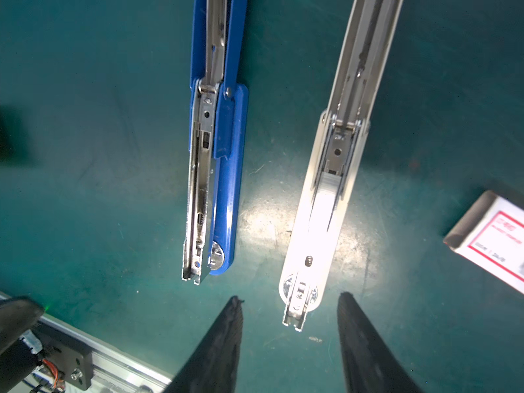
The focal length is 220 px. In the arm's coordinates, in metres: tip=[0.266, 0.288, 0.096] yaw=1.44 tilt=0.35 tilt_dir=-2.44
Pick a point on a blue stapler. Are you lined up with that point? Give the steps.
Blue stapler: at (219, 97)
Spot straight below the gripper: (304, 242)
Offset right in the image ≈ -0.055 m
Offset up in the image ≈ 0.086 m
Image right, in the arm's axes = (cos(yaw), sin(yaw)) = (cos(1.44), sin(1.44)) = (0.130, 0.991)
Image up, in the arm's axes = (-sin(yaw), cos(yaw)) = (-0.991, 0.130)
Move = offset right * image right + offset up * image up = -0.055 * (0.130, 0.991) + 0.086 * (-0.991, 0.130) = (-0.092, -0.043) m
Goal = tip + move = (0.266, 0.288) + (-0.092, -0.043) = (0.174, 0.245) m
Length of the move = sqrt((-0.092)^2 + (-0.043)^2) = 0.102 m
Lined up (within 0.02 m)? 0.102 >= 0.02, so no
